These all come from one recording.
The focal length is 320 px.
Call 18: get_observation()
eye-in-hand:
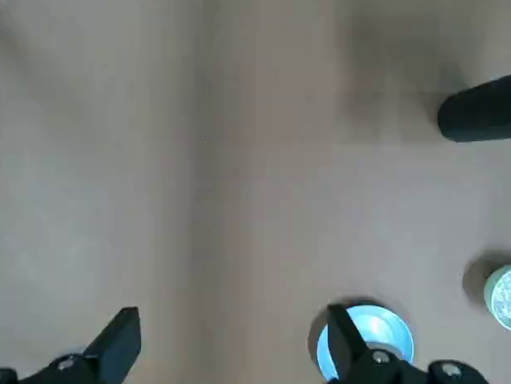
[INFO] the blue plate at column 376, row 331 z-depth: 0.665 meters
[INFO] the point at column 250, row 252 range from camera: 0.655 meters
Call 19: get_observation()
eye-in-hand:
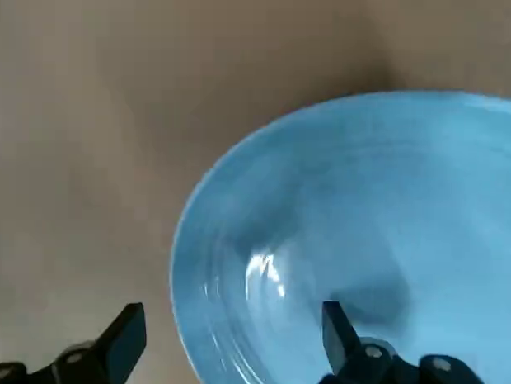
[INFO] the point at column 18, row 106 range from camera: 0.212 meters
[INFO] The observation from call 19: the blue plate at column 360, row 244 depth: 0.132 meters
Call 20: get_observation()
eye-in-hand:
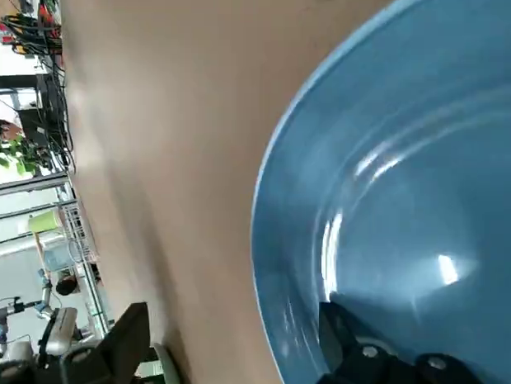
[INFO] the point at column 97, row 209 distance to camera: 0.837 meters
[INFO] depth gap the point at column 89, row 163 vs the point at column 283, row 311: 0.587 meters
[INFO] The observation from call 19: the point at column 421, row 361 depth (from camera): 0.096 meters
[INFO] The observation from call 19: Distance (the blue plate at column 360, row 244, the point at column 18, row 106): 0.232 meters
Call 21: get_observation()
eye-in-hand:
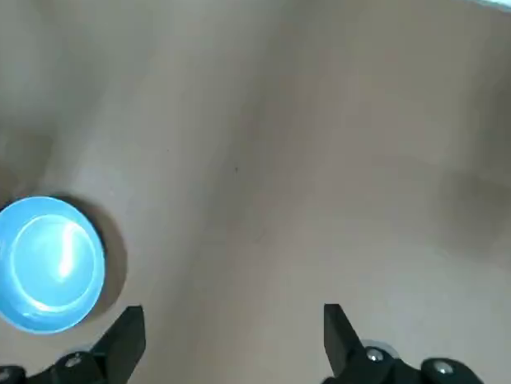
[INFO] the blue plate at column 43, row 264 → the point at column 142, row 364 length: 0.213 meters
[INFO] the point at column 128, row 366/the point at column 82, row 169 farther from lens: the point at column 82, row 169
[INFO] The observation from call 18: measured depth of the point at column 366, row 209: 0.646 meters
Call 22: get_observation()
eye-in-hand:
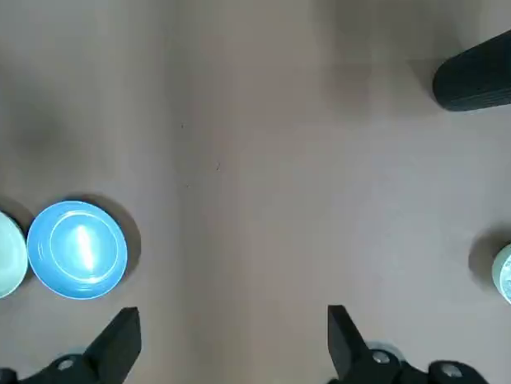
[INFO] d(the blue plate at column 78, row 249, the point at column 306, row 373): 0.534 meters
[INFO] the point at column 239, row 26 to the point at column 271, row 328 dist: 0.582 meters
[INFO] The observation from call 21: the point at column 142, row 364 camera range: 0.467 meters
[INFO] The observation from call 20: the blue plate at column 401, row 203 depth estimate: 0.106 meters
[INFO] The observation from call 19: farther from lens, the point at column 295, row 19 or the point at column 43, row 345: the point at column 43, row 345
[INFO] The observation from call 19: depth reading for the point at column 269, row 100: 0.134 meters
